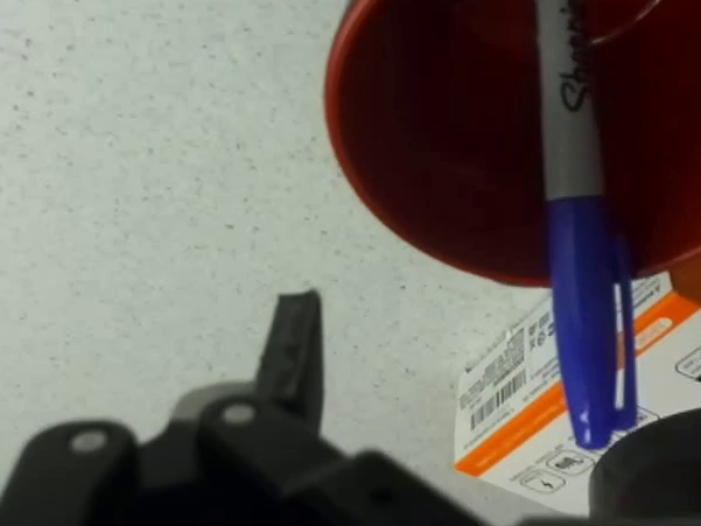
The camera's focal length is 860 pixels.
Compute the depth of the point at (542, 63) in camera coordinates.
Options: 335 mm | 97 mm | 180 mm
180 mm

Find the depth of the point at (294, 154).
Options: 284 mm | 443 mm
284 mm

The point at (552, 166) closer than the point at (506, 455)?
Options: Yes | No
Yes

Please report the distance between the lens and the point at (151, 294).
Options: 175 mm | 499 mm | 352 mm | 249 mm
352 mm

